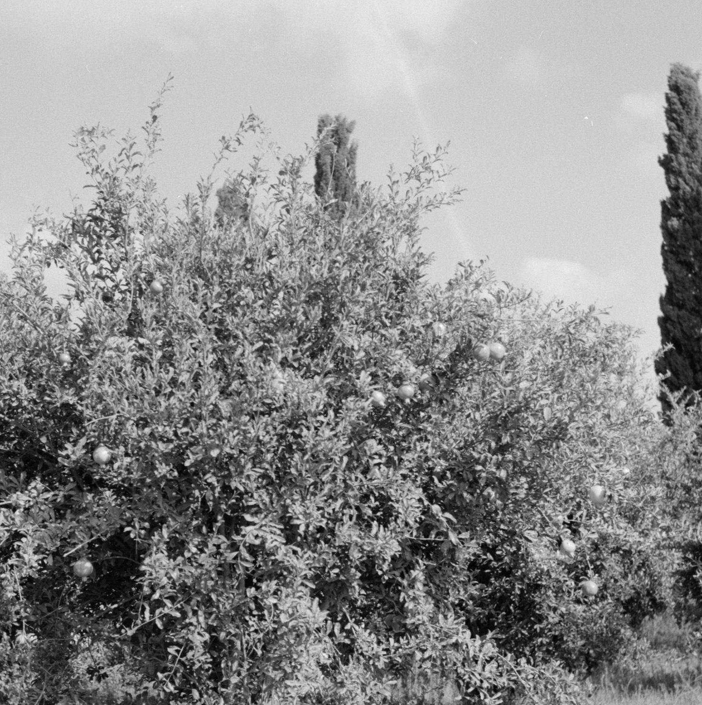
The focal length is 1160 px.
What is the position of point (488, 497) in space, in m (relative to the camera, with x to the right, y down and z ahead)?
(0.69, 0.74, 5.88)

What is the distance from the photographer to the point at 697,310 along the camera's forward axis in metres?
22.3

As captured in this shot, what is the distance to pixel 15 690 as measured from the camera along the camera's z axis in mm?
6032

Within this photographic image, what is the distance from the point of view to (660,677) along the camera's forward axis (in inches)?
535

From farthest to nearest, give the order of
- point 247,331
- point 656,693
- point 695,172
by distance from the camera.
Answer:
point 695,172, point 656,693, point 247,331

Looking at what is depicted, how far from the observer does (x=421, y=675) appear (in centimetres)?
1081

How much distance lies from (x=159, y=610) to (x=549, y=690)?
2.26 m

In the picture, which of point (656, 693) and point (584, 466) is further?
point (656, 693)

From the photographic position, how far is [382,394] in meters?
5.51

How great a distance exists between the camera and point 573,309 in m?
6.13

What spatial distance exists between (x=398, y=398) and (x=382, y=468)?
466 millimetres

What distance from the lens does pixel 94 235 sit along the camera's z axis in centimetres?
619

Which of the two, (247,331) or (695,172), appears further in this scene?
(695,172)

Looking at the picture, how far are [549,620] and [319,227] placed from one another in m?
3.89

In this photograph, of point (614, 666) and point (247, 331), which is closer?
point (247, 331)

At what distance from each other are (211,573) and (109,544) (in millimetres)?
915

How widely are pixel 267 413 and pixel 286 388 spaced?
24 cm

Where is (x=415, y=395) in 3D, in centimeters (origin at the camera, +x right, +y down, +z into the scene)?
(31, 21, 563)

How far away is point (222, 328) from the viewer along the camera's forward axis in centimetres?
576

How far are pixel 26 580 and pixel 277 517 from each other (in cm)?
152

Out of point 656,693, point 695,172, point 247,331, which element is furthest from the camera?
point 695,172

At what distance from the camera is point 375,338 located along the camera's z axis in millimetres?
5647

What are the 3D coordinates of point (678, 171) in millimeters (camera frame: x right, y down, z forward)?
(6334, -3481, 23407)
